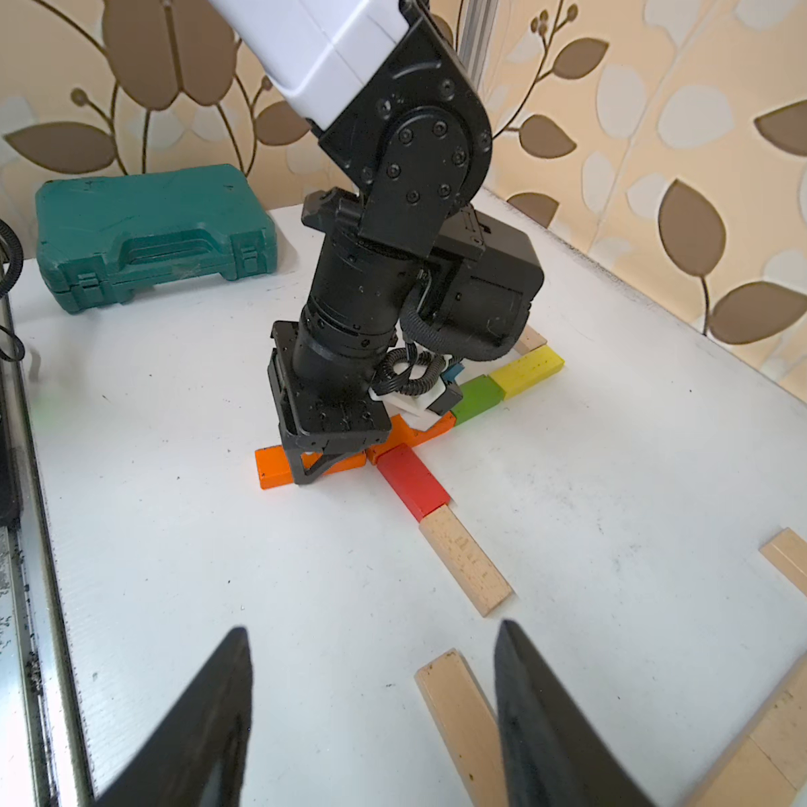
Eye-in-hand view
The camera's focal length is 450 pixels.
Q1. I need the distance between the fingertips and the red block @ (417, 489). [cm] Tell me briefly.
A1. Distance from the fingertips to the red block @ (417, 489): 28.1 cm.

Q2. The green block @ (480, 391) sideways from the fingers: how far? [cm] Answer in a sentence.
A2. Compared with the fingertips, the green block @ (480, 391) sits off to the side by 11.5 cm right.

Q3. What is the forward (approach-axis) distance from the jaw tips to the pale plain wooden plank @ (471, 567)? [cm] Answer in a sentence.
A3. The approach-axis offset between the TCP and the pale plain wooden plank @ (471, 567) is 18.4 cm.

Q4. Is the pale plain wooden plank @ (471, 567) found on the right side of the jaws from the camera's view?
A4. Yes

Q5. How far away along the pointing direction is the green block @ (480, 391) from the gripper fingertips? [cm] Answer in a sentence.
A5. For the fingertips to be even with the green block @ (480, 391), the arm must advance 34.1 cm.

